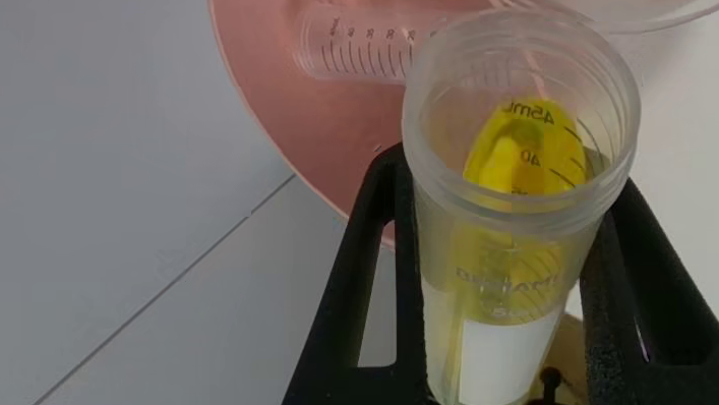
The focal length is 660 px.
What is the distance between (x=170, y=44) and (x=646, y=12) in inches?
10.43

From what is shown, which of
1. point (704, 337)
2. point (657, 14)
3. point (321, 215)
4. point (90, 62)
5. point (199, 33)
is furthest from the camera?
point (321, 215)

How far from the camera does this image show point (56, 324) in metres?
0.36

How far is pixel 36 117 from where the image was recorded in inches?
11.59

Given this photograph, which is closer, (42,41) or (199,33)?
(42,41)

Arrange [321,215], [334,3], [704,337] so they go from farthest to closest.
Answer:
[321,215] > [334,3] > [704,337]

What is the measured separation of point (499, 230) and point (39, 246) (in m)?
0.29

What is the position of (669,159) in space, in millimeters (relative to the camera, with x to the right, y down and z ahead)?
(129, -18, 258)

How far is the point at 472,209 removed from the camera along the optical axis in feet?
0.31

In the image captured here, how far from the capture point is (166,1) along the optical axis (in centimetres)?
31.8

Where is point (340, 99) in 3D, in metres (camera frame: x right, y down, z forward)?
(-0.007, -0.047, 0.298)

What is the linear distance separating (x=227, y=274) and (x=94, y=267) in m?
0.11

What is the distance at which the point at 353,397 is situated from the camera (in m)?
0.08

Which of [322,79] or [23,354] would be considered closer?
[322,79]

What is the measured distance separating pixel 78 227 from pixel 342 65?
0.536ft

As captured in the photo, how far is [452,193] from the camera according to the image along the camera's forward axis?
9.3cm

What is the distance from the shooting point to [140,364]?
423mm

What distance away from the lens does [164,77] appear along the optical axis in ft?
1.11

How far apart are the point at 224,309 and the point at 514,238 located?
0.40 metres

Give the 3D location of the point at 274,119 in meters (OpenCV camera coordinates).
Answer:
(-0.035, -0.036, 0.289)

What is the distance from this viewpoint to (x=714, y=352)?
0.241 feet

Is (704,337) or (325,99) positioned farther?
(325,99)
